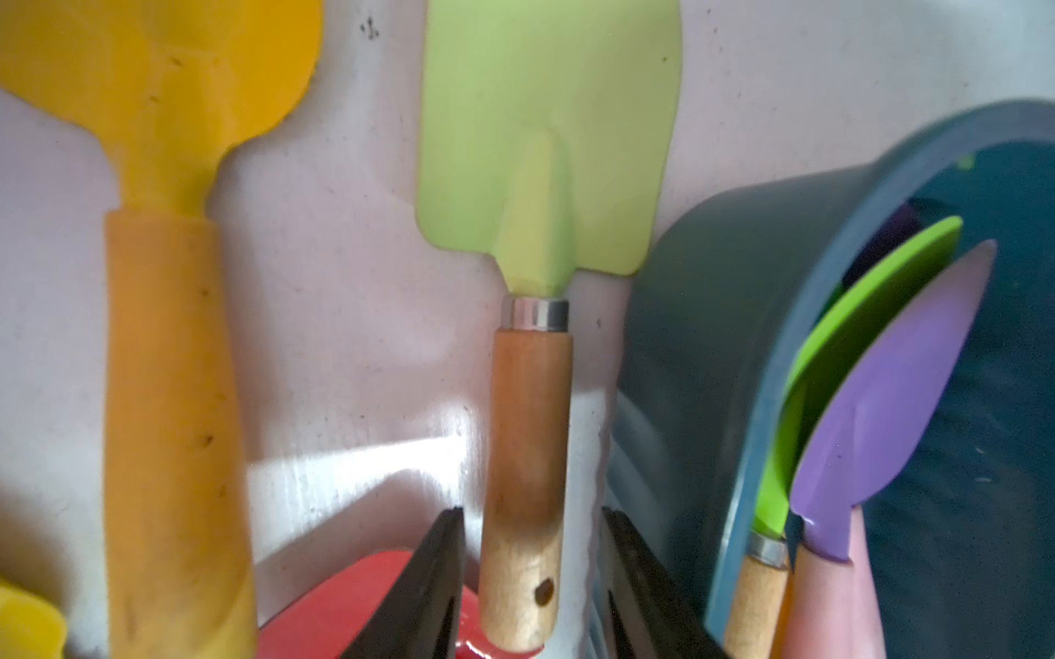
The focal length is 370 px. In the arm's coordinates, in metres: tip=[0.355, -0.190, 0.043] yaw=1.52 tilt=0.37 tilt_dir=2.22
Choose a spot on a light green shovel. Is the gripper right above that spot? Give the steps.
Light green shovel: at (549, 142)
Where the gripper would land: (528, 529)
Offset right in the image ≈ 0.014 m
Offset up in the image ≈ 0.094 m
Image right, in the arm's axes = (cos(yaw), sin(yaw)) = (cos(1.52), sin(1.52)) = (0.051, 0.999)
Image up, in the arm's axes = (-sin(yaw), cos(yaw)) = (-0.999, 0.051)
Move = offset right × image right + offset up × image up = 0.014 × (0.051, 0.999) + 0.094 × (-0.999, 0.051) = (-0.093, 0.019) m
Target = tip + move = (0.355, -0.190) + (-0.093, 0.019) = (0.262, -0.171) m
Length of the move = √((-0.093)² + 0.019²) = 0.095 m
Lined up (within 0.02 m)? 0.095 ≥ 0.02, so no
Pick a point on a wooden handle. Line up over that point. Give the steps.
Wooden handle: at (528, 433)
Where the gripper would land: (528, 529)
Offset right in the image ≈ 0.002 m
Offset up in the image ≈ 0.023 m
Image right, in the arm's axes = (cos(yaw), sin(yaw)) = (cos(1.52), sin(1.52)) = (0.051, 0.999)
Image up, in the arm's axes = (-sin(yaw), cos(yaw)) = (-0.999, 0.051)
Move = offset right × image right + offset up × image up = 0.002 × (0.051, 0.999) + 0.023 × (-0.999, 0.051) = (-0.023, 0.003) m
Target = tip + move = (0.355, -0.190) + (-0.023, 0.003) = (0.332, -0.187) m
Length of the move = √((-0.023)² + 0.003²) = 0.023 m
Lined up before the move (within 0.02 m)? 0.023 ≥ 0.02, so no
